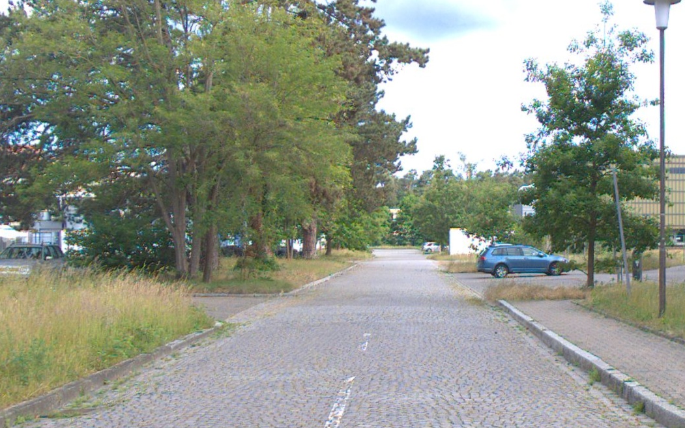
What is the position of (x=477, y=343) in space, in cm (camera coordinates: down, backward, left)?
(199, -1681, -218)

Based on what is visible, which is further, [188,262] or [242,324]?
[188,262]

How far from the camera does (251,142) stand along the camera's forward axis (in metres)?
32.9

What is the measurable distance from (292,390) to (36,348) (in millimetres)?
2756

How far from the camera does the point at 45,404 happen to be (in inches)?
428

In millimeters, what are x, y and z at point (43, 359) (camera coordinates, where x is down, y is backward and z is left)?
(1536, -11971, 3285)

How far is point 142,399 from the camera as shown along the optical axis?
11.2 m

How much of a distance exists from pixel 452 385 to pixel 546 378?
1.59 metres

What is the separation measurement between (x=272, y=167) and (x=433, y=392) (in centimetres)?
2265

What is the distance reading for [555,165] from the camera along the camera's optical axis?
27.7 m

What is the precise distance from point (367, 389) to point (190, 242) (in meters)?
26.4

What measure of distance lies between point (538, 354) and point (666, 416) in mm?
6134

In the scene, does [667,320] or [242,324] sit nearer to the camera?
[667,320]

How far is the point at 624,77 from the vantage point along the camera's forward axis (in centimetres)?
2835

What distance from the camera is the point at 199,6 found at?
31.6 m

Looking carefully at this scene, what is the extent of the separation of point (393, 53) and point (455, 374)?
113 ft

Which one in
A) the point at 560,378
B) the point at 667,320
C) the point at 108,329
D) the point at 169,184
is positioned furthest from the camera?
the point at 169,184

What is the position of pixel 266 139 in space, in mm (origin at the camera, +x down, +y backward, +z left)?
(-2207, -32944, 2320)

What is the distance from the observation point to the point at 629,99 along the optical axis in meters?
29.2

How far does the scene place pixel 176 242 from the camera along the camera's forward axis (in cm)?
3512

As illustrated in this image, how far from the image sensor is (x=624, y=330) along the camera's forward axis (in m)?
17.3

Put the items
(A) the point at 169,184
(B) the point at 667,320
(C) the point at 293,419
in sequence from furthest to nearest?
(A) the point at 169,184 > (B) the point at 667,320 > (C) the point at 293,419

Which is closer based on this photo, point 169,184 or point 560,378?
point 560,378
